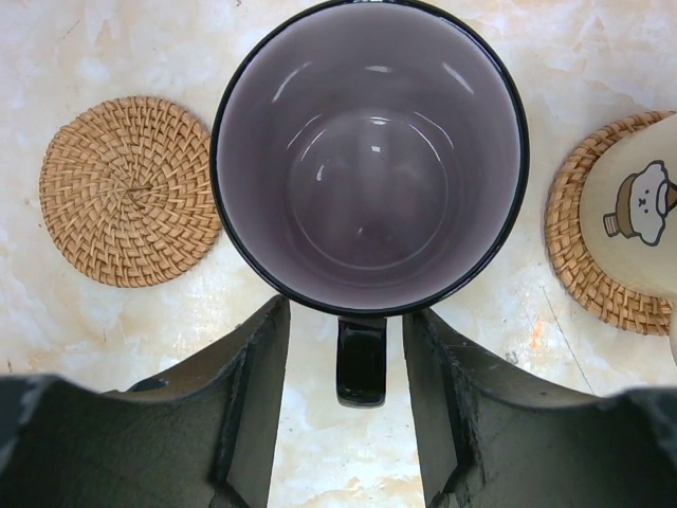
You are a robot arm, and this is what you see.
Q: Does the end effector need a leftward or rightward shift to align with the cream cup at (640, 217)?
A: right
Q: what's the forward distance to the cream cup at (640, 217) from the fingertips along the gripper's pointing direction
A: 0.026 m
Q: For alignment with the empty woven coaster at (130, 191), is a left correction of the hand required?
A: yes
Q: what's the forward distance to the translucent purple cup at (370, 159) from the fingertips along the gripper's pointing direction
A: 0.052 m
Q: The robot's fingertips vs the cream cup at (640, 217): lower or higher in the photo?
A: lower
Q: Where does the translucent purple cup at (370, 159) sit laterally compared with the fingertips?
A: right: 0.009 m
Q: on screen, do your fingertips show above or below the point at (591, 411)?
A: above
